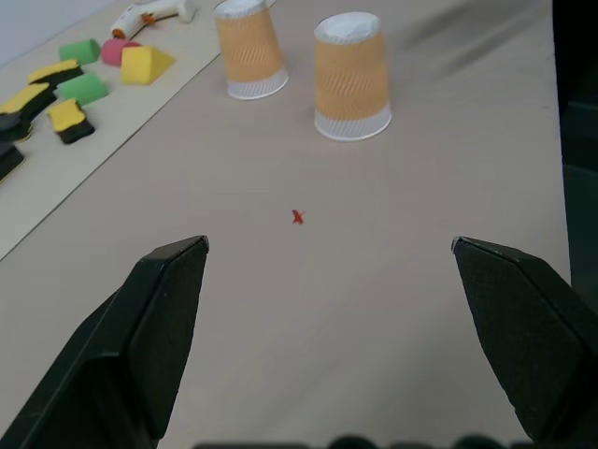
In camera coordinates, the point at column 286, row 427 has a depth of 18 cm.
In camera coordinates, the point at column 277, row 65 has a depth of 39 cm.
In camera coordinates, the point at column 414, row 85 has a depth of 37 cm.
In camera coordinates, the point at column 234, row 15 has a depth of 35 cm.
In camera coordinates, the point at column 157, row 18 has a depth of 62 cm.
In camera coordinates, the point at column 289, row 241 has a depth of 26 cm.
